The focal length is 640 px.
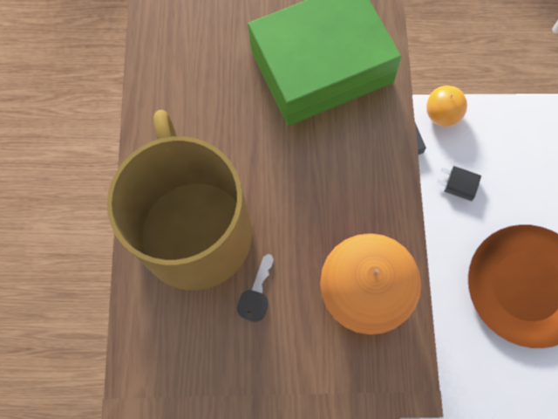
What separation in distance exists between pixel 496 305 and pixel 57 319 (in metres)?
1.323

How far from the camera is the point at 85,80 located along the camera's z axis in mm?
2074

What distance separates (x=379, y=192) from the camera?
0.489 m

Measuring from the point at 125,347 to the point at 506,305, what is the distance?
67.7 centimetres

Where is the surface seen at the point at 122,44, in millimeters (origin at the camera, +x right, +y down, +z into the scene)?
(-520, -549, 2112)

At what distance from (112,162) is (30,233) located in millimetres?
325

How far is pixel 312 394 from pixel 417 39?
1.826m

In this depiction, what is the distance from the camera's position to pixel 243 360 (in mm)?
454

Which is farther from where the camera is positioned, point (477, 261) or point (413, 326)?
point (477, 261)

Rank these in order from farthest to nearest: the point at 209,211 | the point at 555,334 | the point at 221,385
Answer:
the point at 555,334
the point at 209,211
the point at 221,385

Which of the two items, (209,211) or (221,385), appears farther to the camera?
(209,211)

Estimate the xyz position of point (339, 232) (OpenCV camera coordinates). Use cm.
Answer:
(4.6, 1.7, 48.0)

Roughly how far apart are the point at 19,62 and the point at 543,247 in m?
1.778

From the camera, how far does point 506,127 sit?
1.051m

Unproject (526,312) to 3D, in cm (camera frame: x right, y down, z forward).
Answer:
(37.2, 15.6, 95.4)

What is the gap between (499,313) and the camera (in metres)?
0.950

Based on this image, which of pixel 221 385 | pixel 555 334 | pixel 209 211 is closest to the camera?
pixel 221 385

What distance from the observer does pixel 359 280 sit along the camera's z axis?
406 mm

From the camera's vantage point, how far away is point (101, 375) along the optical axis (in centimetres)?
178.7

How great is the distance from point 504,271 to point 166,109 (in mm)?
658

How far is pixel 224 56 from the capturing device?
20.85 inches

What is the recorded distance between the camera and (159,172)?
1.485ft

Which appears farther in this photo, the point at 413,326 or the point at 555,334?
the point at 555,334
